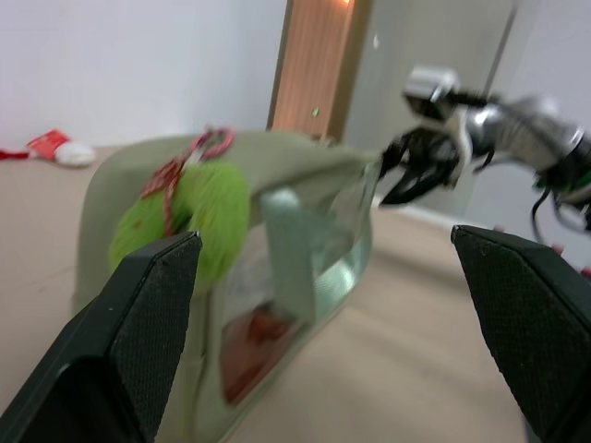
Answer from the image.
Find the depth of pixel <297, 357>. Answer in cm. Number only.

28.1

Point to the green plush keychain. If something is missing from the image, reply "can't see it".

<195, 219>

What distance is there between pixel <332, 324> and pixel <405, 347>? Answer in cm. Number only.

6.6

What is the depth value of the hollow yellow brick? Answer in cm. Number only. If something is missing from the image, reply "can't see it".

can't see it

